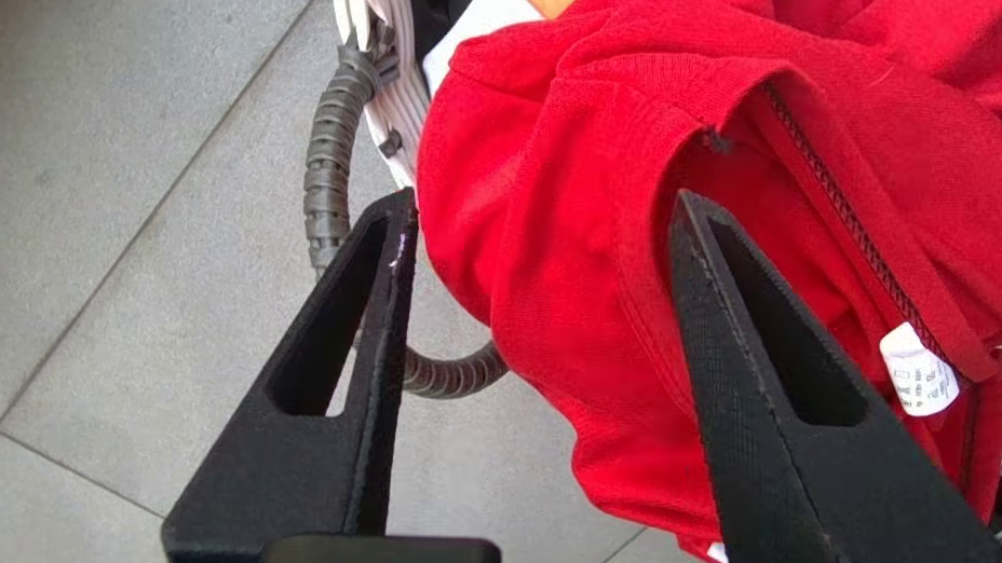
1. Do you know how wide the white care label at <920, 371> is?
Approximately 1.2 centimetres.
